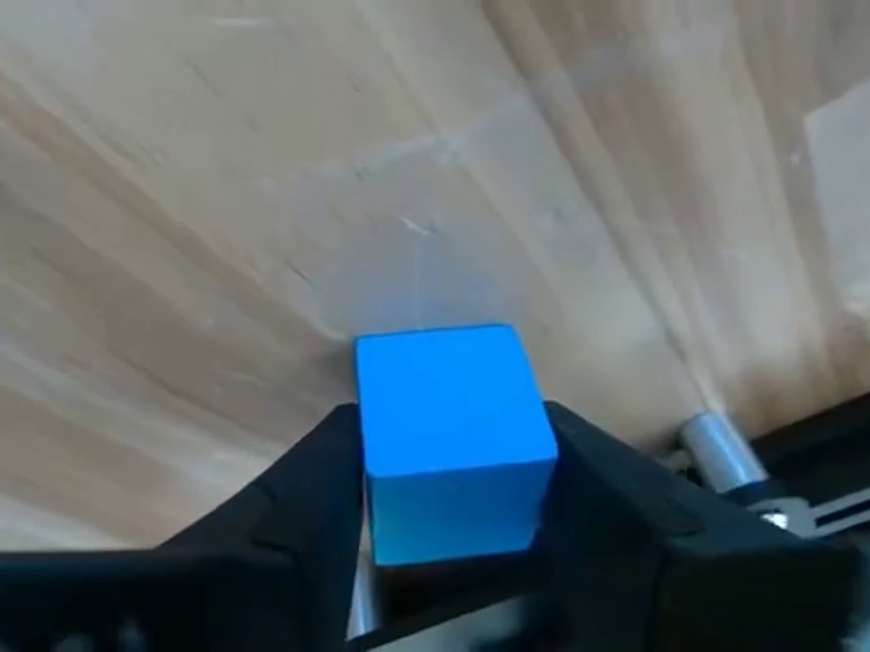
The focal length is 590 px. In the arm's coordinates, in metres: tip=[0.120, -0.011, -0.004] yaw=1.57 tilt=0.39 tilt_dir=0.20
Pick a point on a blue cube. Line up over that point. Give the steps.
Blue cube: at (448, 441)
Where the gripper would land: (449, 428)
Error right in the image ≈ -0.003 m
Error up in the image ≈ 0.013 m (measured parallel to the ground, though from here the point appears below the landing spot)
Image right, in the arm's axes = (cos(yaw), sin(yaw)) = (cos(1.57), sin(1.57)) = (0.001, 1.000)
Image up, in the arm's axes = (-sin(yaw), cos(yaw)) = (-1.000, 0.001)
Move = error right × image right + error up × image up = -0.003 × (0.001, 1.000) + 0.013 × (-1.000, 0.001) = (-0.013, -0.003) m
New position = tip + move = (0.120, -0.011) + (-0.013, -0.003) = (0.107, -0.014) m
Distance to move = √((-0.013)² + (-0.003)²) = 0.013 m
Already lined up (within 0.02 m)? 0.013 < 0.02, so yes
